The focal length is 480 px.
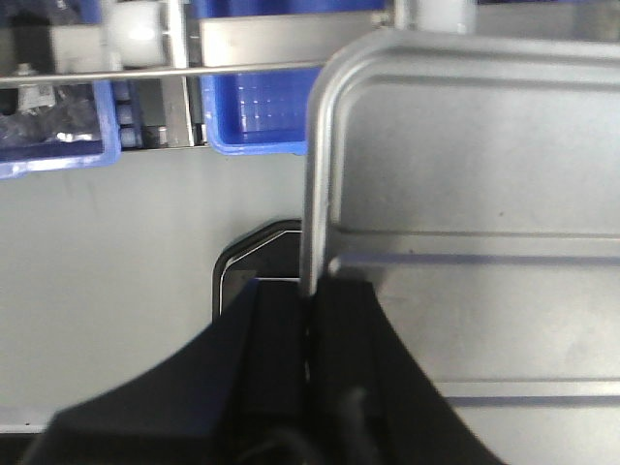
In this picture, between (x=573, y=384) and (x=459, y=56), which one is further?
(x=573, y=384)

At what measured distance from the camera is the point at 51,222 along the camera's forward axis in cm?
94.9

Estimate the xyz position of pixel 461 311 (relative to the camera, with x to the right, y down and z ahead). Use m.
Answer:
(0.048, 0.029, 0.141)

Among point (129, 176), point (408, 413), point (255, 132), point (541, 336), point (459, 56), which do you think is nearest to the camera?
point (408, 413)

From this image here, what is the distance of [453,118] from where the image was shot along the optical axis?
12.1 cm

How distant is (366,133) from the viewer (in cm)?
12.0

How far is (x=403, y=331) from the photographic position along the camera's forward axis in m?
0.14

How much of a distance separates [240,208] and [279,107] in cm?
27.1

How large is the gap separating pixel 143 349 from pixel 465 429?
1.04 meters

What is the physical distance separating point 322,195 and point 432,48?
4.3 centimetres

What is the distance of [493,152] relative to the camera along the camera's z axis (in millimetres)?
125

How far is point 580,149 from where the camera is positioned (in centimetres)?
12.7

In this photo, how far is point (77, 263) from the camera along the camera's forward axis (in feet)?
3.19

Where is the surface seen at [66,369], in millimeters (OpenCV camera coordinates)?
(-508, 343, 1042)

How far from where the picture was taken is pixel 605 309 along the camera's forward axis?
0.468ft

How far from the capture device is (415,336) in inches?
5.58

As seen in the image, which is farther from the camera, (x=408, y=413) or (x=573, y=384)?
(x=573, y=384)

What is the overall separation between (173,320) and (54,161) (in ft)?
1.52

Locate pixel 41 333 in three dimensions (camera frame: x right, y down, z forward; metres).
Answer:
(-0.549, 0.258, 1.015)

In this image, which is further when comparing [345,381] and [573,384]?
[573,384]

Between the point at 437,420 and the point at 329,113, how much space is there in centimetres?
7.2

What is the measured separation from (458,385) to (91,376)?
1.06 metres

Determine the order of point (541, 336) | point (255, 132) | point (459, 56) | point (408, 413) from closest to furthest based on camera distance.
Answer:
point (408, 413) < point (459, 56) < point (541, 336) < point (255, 132)
